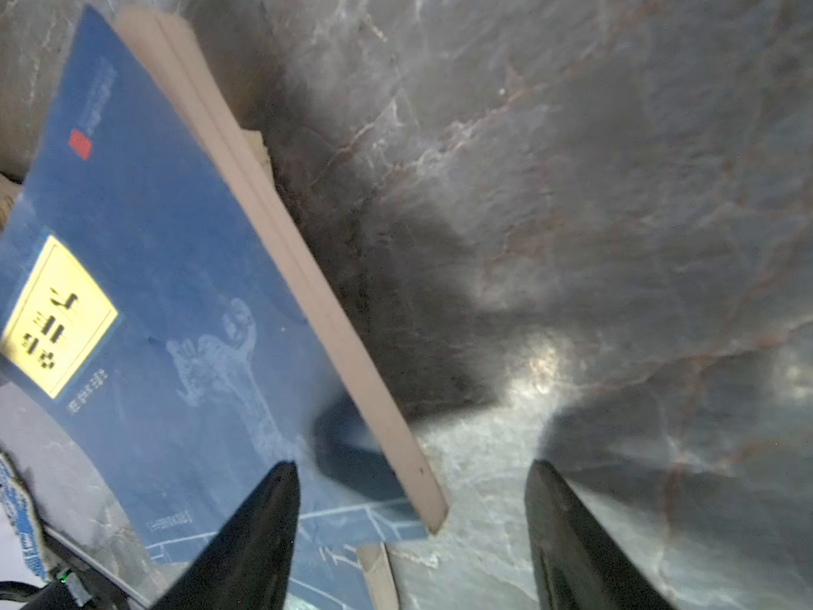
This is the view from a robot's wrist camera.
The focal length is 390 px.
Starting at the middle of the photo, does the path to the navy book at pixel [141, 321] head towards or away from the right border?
Away from
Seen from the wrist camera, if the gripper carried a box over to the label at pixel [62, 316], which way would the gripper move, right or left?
Left
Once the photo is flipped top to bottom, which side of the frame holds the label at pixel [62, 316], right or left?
Left
